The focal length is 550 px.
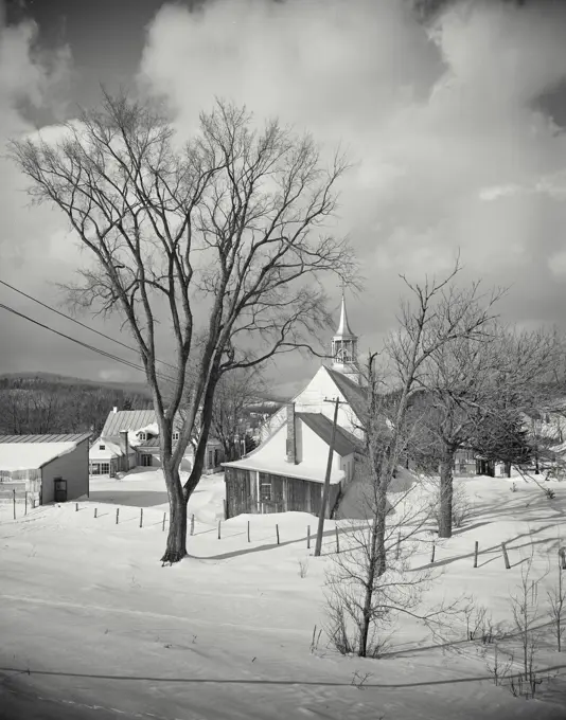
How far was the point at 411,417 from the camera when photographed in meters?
21.2

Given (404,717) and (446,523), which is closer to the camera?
(404,717)

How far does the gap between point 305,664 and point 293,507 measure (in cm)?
2259

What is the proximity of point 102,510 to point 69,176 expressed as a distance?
1704cm

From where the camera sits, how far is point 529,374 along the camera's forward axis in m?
20.8

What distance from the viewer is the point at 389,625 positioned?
445 inches

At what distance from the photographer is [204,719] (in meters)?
5.80

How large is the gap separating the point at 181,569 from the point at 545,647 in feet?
30.8

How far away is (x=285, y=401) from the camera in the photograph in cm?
5484

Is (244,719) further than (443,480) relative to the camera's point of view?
No

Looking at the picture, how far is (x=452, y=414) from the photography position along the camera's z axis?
816 inches

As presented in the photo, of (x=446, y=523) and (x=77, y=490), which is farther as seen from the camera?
(x=77, y=490)

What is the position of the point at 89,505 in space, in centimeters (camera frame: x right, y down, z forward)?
(-986, 743, 2788)

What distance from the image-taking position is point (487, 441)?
21797mm

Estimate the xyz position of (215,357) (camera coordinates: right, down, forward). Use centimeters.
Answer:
(-205, -8, 1662)

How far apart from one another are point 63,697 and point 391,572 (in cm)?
1131

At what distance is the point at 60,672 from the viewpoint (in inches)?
266

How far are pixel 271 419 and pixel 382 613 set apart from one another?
43.0 metres

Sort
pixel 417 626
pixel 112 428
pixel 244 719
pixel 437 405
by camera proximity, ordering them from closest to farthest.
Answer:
pixel 244 719 → pixel 417 626 → pixel 437 405 → pixel 112 428

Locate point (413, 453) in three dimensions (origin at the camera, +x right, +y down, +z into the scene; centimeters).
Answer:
(530, 380, 2214)

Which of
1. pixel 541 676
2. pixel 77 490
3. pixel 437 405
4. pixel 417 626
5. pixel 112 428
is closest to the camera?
pixel 541 676

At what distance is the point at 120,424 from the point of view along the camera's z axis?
72.6 meters

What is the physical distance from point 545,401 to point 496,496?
1382 centimetres
